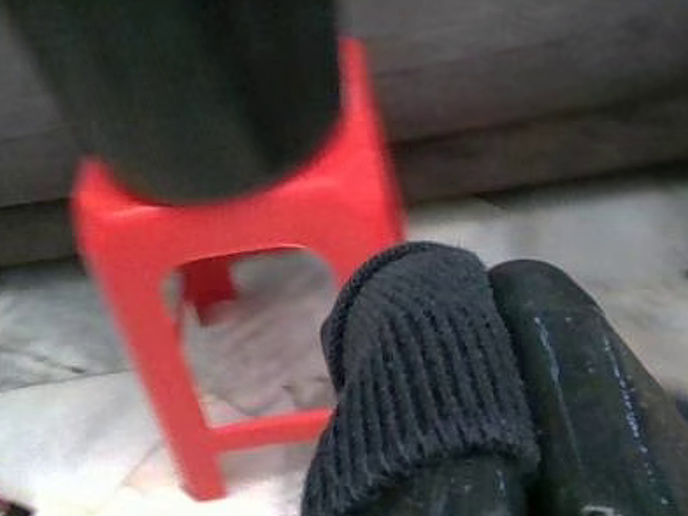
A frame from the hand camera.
The range from the camera to the ribbed dark sleeve @ (409, 408) is 6.0 cm.
Point (46, 487) appears at a camera distance of 93.2 cm.
The real-world distance between point (255, 499) and the ribbed dark sleeve @ (409, 408) is approximately 87.0 cm.
Measured from the camera, point (255, 499) is 87.2 cm away.
